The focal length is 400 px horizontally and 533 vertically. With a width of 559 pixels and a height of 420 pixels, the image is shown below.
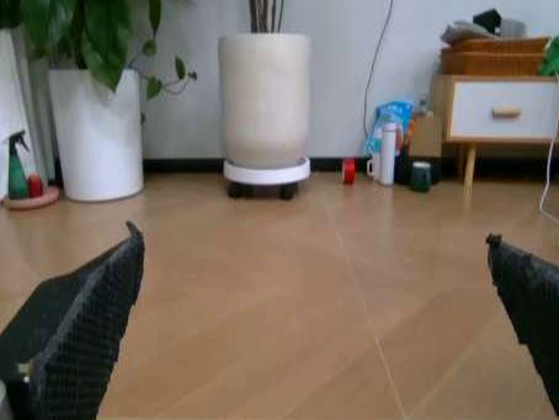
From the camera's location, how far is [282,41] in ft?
5.266

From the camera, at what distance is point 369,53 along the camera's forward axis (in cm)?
213.4

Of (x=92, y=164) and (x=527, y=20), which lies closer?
(x=92, y=164)

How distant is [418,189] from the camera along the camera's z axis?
184.8 cm

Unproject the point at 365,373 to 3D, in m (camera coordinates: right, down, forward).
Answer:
(0.163, 0.232, 0.739)

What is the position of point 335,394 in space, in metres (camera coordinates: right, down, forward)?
(0.100, 0.246, 0.690)

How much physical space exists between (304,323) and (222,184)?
1.200m

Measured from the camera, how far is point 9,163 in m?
1.642

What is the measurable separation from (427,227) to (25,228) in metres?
1.484

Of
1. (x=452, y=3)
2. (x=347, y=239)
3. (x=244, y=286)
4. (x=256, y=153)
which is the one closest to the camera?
(x=244, y=286)

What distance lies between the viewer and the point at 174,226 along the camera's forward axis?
1.463 m

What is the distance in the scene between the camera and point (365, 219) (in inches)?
59.44

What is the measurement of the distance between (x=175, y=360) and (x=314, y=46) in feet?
5.425

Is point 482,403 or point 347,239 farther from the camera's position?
point 347,239

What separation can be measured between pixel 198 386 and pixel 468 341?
562 mm

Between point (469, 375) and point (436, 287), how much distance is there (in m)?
0.323

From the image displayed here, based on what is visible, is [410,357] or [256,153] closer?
[410,357]

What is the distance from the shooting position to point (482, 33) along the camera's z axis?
1840 millimetres

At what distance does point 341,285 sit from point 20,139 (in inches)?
56.95

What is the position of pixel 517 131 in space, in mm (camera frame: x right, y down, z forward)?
(1103, -271, 1857)

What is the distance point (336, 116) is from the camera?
2.185 metres

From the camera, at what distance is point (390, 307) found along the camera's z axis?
37.42 inches

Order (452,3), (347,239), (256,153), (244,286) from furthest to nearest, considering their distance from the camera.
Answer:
(452,3) > (256,153) > (347,239) > (244,286)
